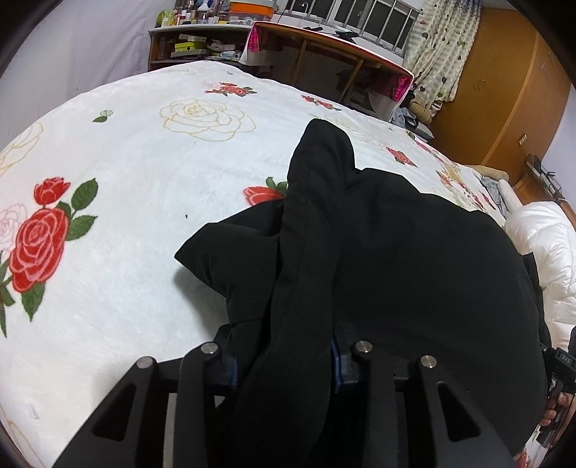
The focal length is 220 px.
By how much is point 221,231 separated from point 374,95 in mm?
1409

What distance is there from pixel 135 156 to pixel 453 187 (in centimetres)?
83.4

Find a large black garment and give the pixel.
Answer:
[414,259]

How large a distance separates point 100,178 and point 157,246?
4.89 inches

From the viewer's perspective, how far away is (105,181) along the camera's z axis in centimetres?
17.1

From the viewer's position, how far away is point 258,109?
1.374 ft

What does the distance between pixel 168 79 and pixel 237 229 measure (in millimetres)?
575

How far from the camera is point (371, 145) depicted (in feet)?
1.57

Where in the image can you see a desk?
(324,50)

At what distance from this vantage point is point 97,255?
0.13 metres

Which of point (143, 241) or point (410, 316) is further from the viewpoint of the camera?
point (143, 241)

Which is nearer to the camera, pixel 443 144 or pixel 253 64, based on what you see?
pixel 253 64

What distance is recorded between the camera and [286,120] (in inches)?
16.35

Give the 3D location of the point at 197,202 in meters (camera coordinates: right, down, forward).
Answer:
(-0.085, -0.043, 0.201)

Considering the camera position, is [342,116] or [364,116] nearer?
[342,116]

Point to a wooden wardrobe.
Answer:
(504, 90)

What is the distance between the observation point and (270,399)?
0.218 feet

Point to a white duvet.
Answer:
(544, 245)

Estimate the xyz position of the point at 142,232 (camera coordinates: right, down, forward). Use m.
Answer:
(-0.121, -0.013, 0.160)

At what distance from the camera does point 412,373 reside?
6.3 centimetres

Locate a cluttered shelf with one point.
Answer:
(194, 43)

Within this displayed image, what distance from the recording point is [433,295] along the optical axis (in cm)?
13.1
